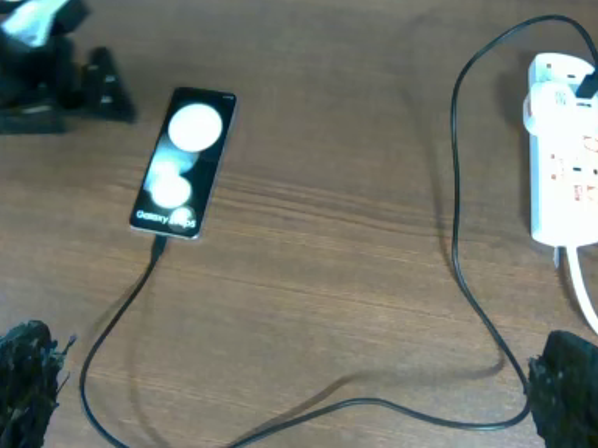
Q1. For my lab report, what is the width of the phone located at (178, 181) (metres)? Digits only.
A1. 0.069

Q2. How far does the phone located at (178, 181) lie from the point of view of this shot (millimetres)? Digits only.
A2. 508

